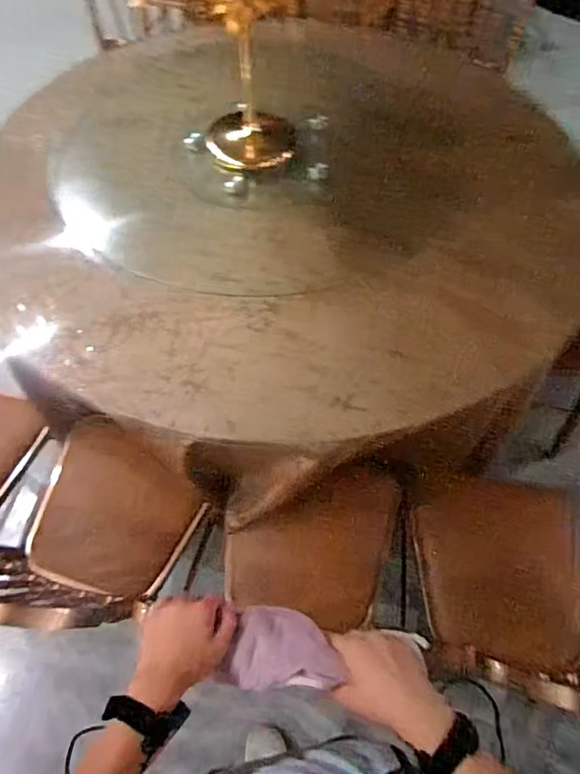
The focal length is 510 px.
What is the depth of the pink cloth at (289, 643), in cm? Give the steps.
Edge pixels: (216, 672), (345, 672)
Physical size ≈ 14.7 cm
Size in pixels = 345 − 216 = 129 px
Depth = focal length × physical size ÷ size in pixels = 510 × 14.7 ÷ 129 = 58.1 cm
